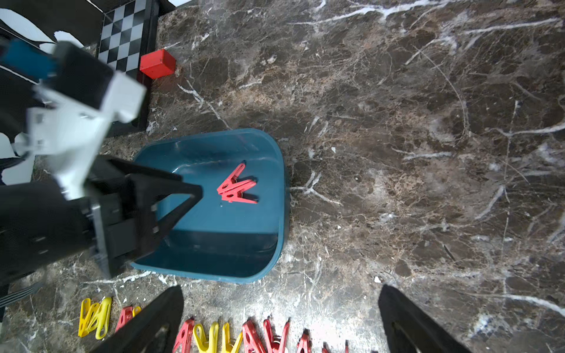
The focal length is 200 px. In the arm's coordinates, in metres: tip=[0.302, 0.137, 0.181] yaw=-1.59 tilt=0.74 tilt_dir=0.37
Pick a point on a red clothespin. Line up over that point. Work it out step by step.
Red clothespin: pixel (252, 342)
Where the gripper would land: (324, 252)
Offset right in the picture ≈ -0.094 m
Offset up in the picture ≈ -0.106 m
Picture right, in the arm's axes = (cos(yaw), sin(yaw)) = (cos(-1.59), sin(-1.59)) = (-0.019, -1.000)
Picture up, in the arm's axes = (-sin(yaw), cos(yaw)) = (1.000, -0.019)
Move = offset right × picture right + offset up × picture up = -0.094 × (-0.019, -1.000) + (-0.106) × (1.000, -0.019) = (-0.104, 0.096) m
Target = tip + move = (0.302, 0.137) + (-0.104, 0.096) = (0.198, 0.233) m
Distance to move = √((-0.104)² + 0.096²) = 0.142 m
Lined up before the move (within 0.02 m)? 0.142 ≥ 0.02, so no
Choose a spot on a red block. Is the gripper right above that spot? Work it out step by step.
Red block: pixel (157, 64)
Where the gripper would land: (324, 252)
Offset right in the picture ≈ -0.288 m
Offset up in the picture ≈ 0.306 m
Picture right, in the arm's axes = (cos(yaw), sin(yaw)) = (cos(-1.59), sin(-1.59)) = (-0.019, -1.000)
Picture up, in the arm's axes = (-sin(yaw), cos(yaw)) = (1.000, -0.019)
Move = offset right × picture right + offset up × picture up = -0.288 × (-0.019, -1.000) + 0.306 × (1.000, -0.019) = (0.311, 0.282) m
Target = tip + move = (0.302, 0.137) + (0.311, 0.282) = (0.613, 0.419) m
Distance to move = √(0.311² + 0.282²) = 0.420 m
Lined up (within 0.02 m)? 0.420 ≥ 0.02, so no
